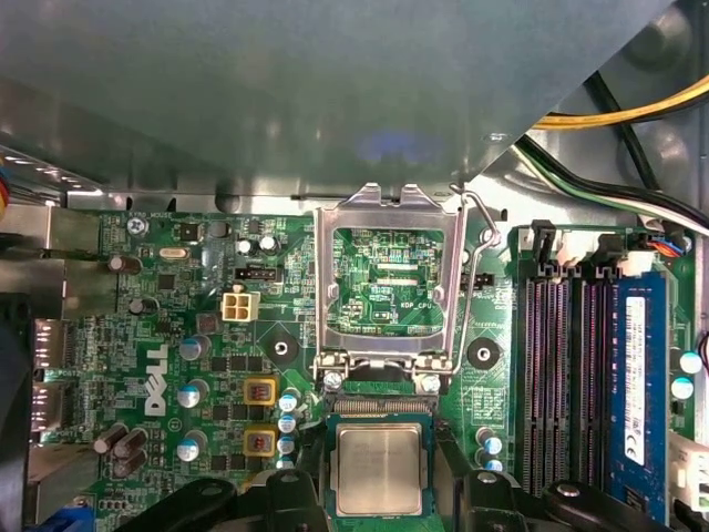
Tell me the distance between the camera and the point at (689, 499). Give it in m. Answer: approximately 0.141m
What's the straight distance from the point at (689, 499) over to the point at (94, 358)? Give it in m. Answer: approximately 0.211m
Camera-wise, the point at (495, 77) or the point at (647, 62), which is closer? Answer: the point at (495, 77)
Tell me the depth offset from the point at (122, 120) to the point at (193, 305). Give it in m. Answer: approximately 0.069m
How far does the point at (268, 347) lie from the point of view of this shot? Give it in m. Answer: approximately 0.163m
